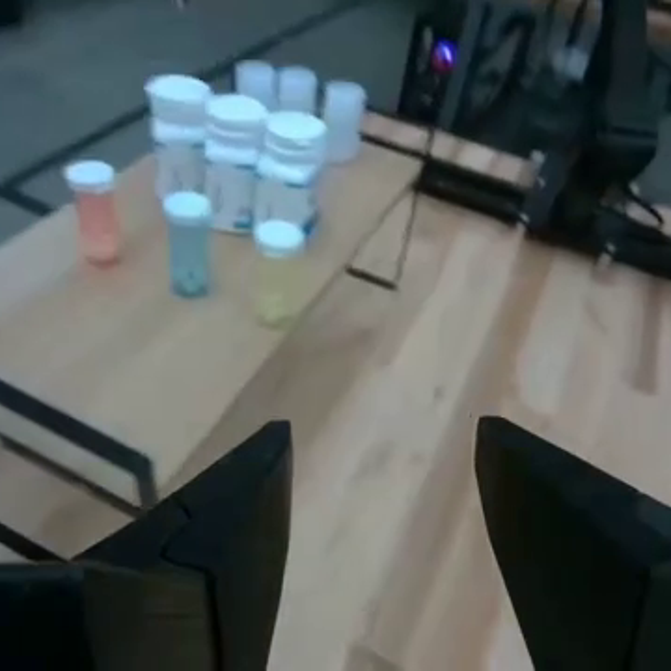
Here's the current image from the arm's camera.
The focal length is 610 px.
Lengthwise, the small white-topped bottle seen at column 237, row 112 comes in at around 9.0 centimetres.
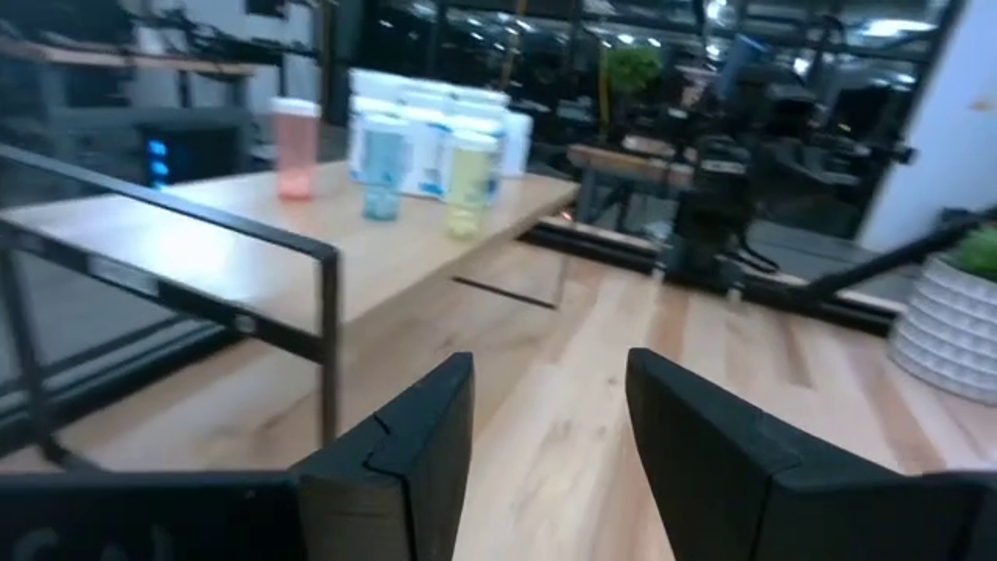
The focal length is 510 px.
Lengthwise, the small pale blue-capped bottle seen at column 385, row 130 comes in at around 6.4 centimetres.
